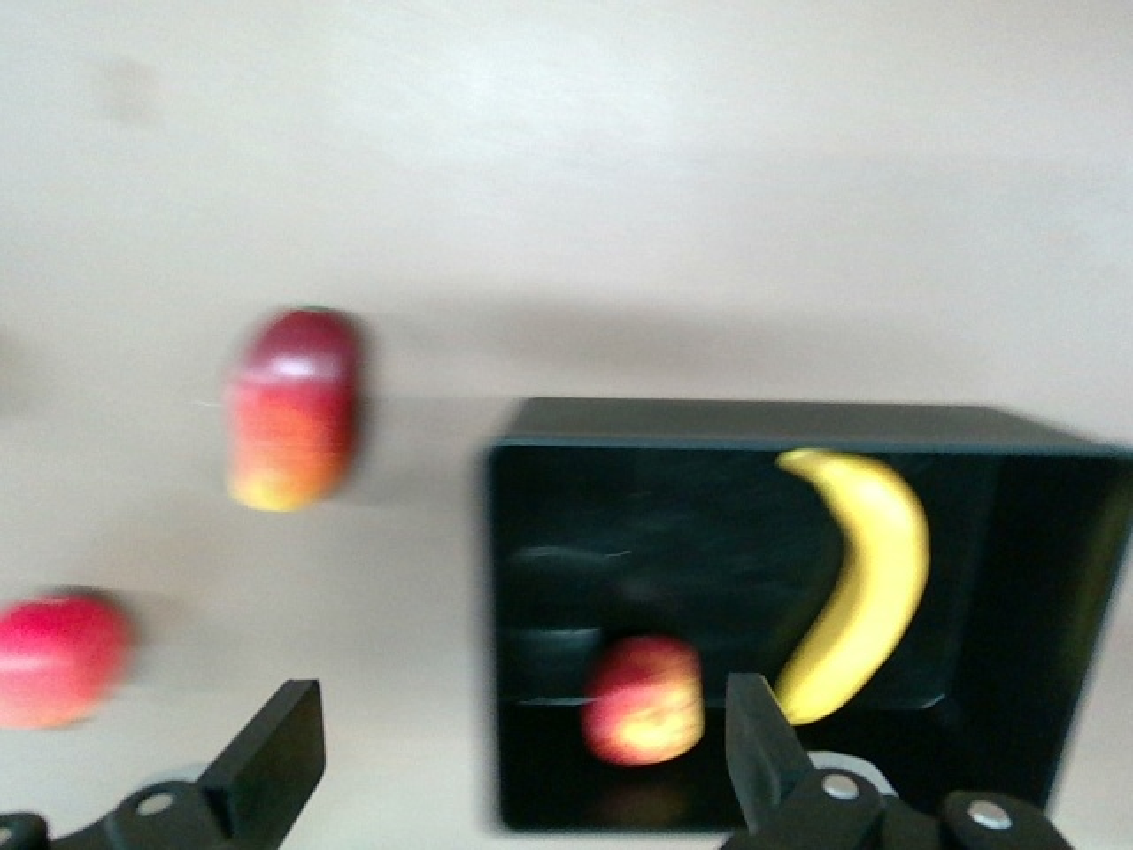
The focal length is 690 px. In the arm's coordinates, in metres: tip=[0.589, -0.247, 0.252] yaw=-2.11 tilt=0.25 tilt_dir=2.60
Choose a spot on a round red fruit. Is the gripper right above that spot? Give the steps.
Round red fruit: pixel (62, 659)
Spot straight below the gripper: (552, 399)
Gap right in the image ≈ -0.294 m
Gap up in the image ≈ -0.142 m
Image right, in the arm's axes = (cos(yaw), sin(yaw)) = (cos(-2.11), sin(-2.11)) = (-0.513, -0.858)
Image up, in the arm's axes = (-sin(yaw), cos(yaw)) = (0.858, -0.513)
Move = gap right · image right + gap up · image up = -0.294 · (-0.513, -0.858) + (-0.142) · (0.858, -0.513) = (0.029, 0.325) m
Goal = tip + move = (0.589, -0.247) + (0.029, 0.325) = (0.618, 0.078) m
Distance to move = √(0.029² + 0.325²) = 0.326 m
Lined up (within 0.02 m)? 0.326 ≥ 0.02, so no
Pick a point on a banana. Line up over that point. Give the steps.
Banana: pixel (861, 585)
Spot straight below the gripper: (552, 399)
Gap right in the image ≈ 0.178 m
Gap up in the image ≈ -0.106 m
Image right, in the arm's axes = (cos(yaw), sin(yaw)) = (cos(-2.11), sin(-2.11)) = (-0.513, -0.858)
Image up, in the arm's axes = (-sin(yaw), cos(yaw)) = (0.858, -0.513)
Move = gap right · image right + gap up · image up = 0.178 · (-0.513, -0.858) + (-0.106) · (0.858, -0.513) = (-0.182, -0.098) m
Goal = tip + move = (0.589, -0.247) + (-0.182, -0.098) = (0.407, -0.345) m
Distance to move = √((-0.182)² + (-0.098)²) = 0.207 m
Lined up before the move (within 0.02 m)? 0.207 ≥ 0.02, so no
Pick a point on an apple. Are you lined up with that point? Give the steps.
Apple: pixel (641, 700)
Spot straight below the gripper: (552, 399)
Gap right in the image ≈ 0.049 m
Gap up in the image ≈ -0.173 m
Image right, in the arm's axes = (cos(yaw), sin(yaw)) = (cos(-2.11), sin(-2.11)) = (-0.513, -0.858)
Image up, in the arm's axes = (-sin(yaw), cos(yaw)) = (0.858, -0.513)
Move = gap right · image right + gap up · image up = 0.049 · (-0.513, -0.858) + (-0.173) · (0.858, -0.513) = (-0.174, 0.047) m
Goal = tip + move = (0.589, -0.247) + (-0.174, 0.047) = (0.415, -0.200) m
Distance to move = √((-0.174)² + 0.047²) = 0.180 m
Lined up (within 0.02 m)? 0.180 ≥ 0.02, so no
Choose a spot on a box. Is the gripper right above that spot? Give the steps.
Box: pixel (744, 422)
Spot straight below the gripper: (552, 399)
Gap right in the image ≈ 0.103 m
Gap up in the image ≈ -0.004 m
Image right, in the arm's axes = (cos(yaw), sin(yaw)) = (cos(-2.11), sin(-2.11)) = (-0.513, -0.858)
Image up, in the arm's axes = (-sin(yaw), cos(yaw)) = (0.858, -0.513)
Move = gap right · image right + gap up · image up = 0.103 · (-0.513, -0.858) + (-0.004) · (0.858, -0.513) = (-0.056, -0.086) m
Goal = tip + move = (0.589, -0.247) + (-0.056, -0.086) = (0.533, -0.333) m
Distance to move = √((-0.056)² + (-0.086)²) = 0.103 m
Lined up (within 0.02 m)? 0.103 ≥ 0.02, so no
